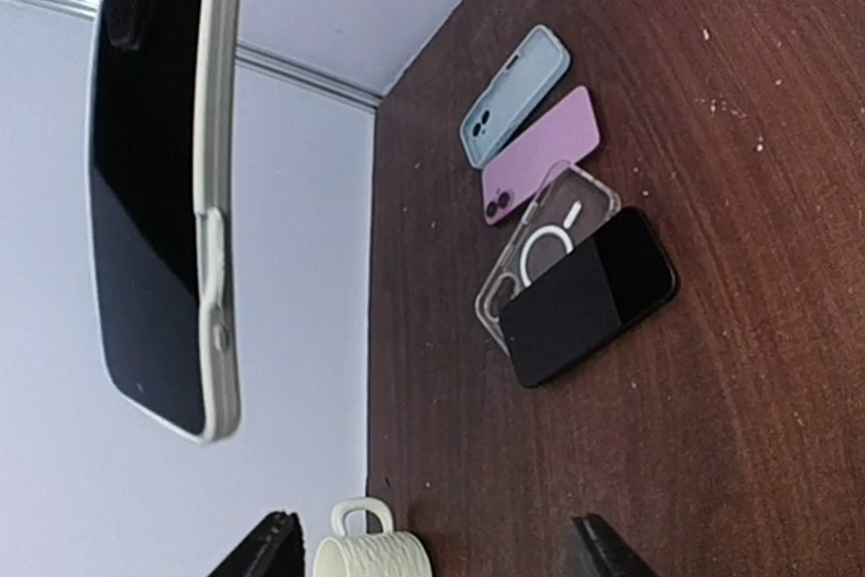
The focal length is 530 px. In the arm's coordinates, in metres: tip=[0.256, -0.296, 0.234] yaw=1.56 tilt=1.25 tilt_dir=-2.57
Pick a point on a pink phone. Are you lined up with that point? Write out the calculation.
Pink phone: pixel (563, 136)
Spot straight below the gripper: (826, 491)
Gap right in the picture ≈ -0.130 m
Gap up in the picture ≈ 0.300 m
Picture right, in the arm's axes = (cos(yaw), sin(yaw)) = (cos(1.56), sin(1.56)) = (0.011, 1.000)
Picture up, in the arm's axes = (-sin(yaw), cos(yaw)) = (-1.000, 0.011)
Move = gap right × picture right + gap up × picture up = -0.130 × (0.011, 1.000) + 0.300 × (-1.000, 0.011) = (-0.301, -0.127) m
New position = tip + move = (0.256, -0.296) + (-0.301, -0.127) = (-0.045, -0.423) m
Length of the move = √((-0.301)² + (-0.127)²) = 0.327 m
Lined up (within 0.02 m)? 0.327 ≥ 0.02, so no
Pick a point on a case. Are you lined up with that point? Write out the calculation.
Case: pixel (574, 204)
Spot straight below the gripper: (826, 491)
Gap right in the picture ≈ -0.135 m
Gap up in the picture ≈ 0.234 m
Picture right, in the arm's axes = (cos(yaw), sin(yaw)) = (cos(1.56), sin(1.56)) = (0.011, 1.000)
Picture up, in the arm's axes = (-sin(yaw), cos(yaw)) = (-1.000, 0.011)
Move = gap right × picture right + gap up × picture up = -0.135 × (0.011, 1.000) + 0.234 × (-1.000, 0.011) = (-0.235, -0.132) m
New position = tip + move = (0.256, -0.296) + (-0.235, -0.132) = (0.021, -0.428) m
Length of the move = √((-0.235)² + (-0.132)²) = 0.270 m
Lined up (within 0.02 m)? 0.270 ≥ 0.02, so no
